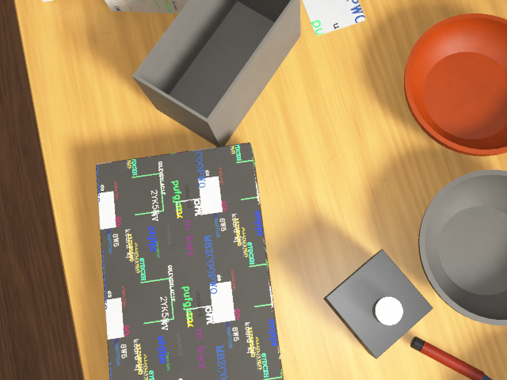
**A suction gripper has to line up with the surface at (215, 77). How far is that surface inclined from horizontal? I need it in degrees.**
0°

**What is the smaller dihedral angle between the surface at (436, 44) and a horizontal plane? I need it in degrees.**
50°

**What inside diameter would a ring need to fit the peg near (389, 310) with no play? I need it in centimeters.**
2 cm

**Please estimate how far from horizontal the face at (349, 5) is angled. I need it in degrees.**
0°

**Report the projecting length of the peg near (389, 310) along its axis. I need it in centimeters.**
2 cm

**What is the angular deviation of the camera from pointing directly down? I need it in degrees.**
13°

